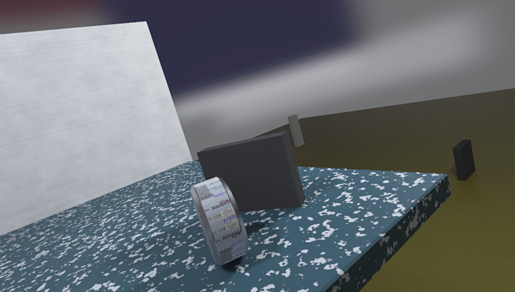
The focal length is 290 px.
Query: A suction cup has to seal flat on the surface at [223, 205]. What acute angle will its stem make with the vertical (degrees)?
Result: 55 deg
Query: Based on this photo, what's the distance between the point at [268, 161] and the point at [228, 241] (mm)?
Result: 139 mm
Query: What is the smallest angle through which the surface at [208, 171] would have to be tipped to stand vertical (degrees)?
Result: 0 deg
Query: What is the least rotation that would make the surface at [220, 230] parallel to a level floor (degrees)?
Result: 83 deg
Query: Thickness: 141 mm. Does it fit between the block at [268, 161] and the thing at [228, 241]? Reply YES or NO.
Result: NO
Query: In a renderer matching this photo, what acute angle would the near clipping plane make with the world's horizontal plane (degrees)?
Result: 80 deg
